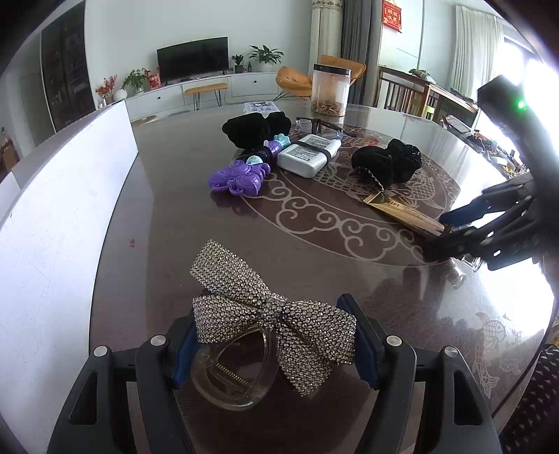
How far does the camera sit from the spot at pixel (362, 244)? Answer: 16.4 centimeters
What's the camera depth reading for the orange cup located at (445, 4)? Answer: No orange cup in view
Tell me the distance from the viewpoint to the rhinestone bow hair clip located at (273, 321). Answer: 9.4 centimeters
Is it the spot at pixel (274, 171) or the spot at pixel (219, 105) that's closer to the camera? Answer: The spot at pixel (274, 171)
